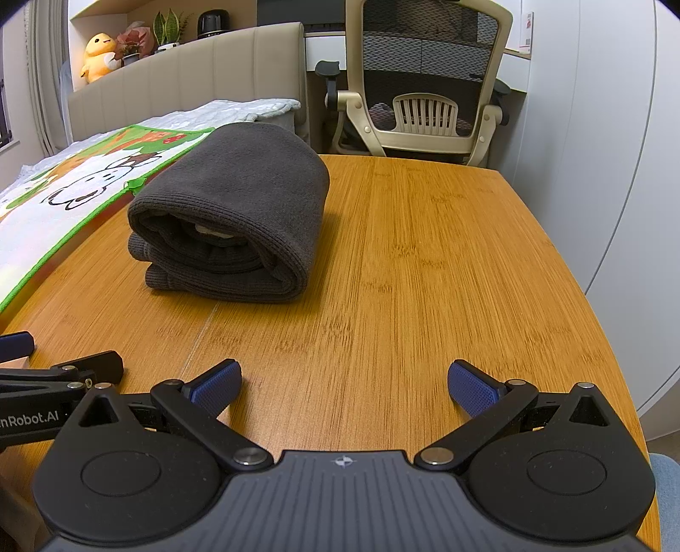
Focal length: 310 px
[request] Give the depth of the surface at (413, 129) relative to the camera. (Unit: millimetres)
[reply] 798 mm
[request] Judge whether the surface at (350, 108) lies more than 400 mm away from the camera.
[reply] Yes
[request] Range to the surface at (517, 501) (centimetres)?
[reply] 4 cm
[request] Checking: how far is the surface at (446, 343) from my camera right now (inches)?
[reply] 7 in
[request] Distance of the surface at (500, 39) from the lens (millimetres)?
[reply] 593 mm
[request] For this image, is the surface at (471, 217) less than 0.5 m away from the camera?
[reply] Yes
